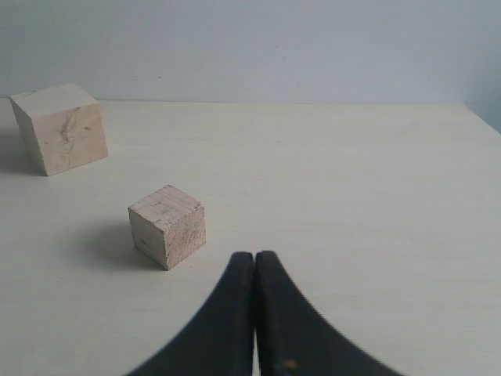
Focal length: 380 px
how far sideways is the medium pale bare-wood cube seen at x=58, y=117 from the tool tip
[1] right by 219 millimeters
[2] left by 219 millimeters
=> 2
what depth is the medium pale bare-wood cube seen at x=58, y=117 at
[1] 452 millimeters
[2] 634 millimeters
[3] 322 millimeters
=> 1
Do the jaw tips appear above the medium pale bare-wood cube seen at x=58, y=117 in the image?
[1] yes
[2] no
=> 2
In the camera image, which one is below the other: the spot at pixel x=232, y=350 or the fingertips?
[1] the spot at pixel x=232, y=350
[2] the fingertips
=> 1
